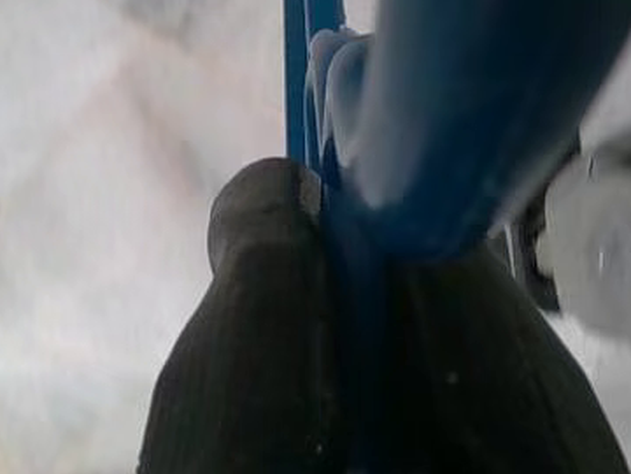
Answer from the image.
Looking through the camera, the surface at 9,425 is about 73.7 centimetres away.
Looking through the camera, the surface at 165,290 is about 68.5 centimetres away.
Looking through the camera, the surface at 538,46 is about 6.1 centimetres away.
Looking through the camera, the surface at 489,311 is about 6.9 centimetres away.
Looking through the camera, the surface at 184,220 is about 66.7 centimetres away.
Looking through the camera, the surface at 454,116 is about 6.6 centimetres away.
